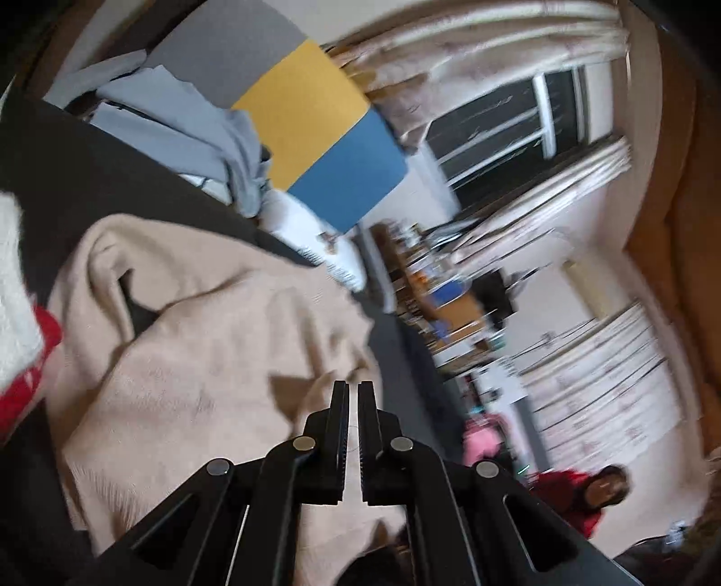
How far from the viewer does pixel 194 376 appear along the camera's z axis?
241 millimetres

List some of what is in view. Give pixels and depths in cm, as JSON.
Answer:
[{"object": "beige sweater", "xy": [203, 351], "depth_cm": 26.4}]

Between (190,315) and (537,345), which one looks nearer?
(190,315)

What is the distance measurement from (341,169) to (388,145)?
230 mm

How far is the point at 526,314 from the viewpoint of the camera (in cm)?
287.2

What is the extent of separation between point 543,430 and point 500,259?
200.3 cm

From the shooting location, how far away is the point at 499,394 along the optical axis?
107.37 inches

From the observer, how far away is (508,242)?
175.8 centimetres

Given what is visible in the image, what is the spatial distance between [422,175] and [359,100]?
77.3 cm

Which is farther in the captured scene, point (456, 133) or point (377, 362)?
point (456, 133)

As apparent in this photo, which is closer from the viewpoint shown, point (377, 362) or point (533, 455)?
point (377, 362)

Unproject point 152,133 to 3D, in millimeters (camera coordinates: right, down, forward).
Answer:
(-448, -398, 393)

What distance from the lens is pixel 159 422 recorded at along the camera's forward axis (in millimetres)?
186

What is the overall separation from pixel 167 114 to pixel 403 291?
1.344m

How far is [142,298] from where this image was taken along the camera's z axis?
0.226m

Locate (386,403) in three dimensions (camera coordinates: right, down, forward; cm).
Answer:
(6.7, 19.5, 57.5)

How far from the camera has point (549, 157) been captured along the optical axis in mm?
1444

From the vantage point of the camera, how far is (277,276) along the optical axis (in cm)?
43.9
